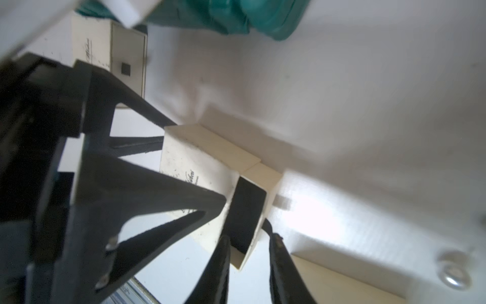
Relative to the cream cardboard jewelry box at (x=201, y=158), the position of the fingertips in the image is lower.
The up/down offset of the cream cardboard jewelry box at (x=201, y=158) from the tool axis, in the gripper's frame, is 2.8 cm up.
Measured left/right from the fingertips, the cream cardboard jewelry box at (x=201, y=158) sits 3.1 cm left.
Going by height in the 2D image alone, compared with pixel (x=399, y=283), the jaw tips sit higher.
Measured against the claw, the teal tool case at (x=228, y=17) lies left.
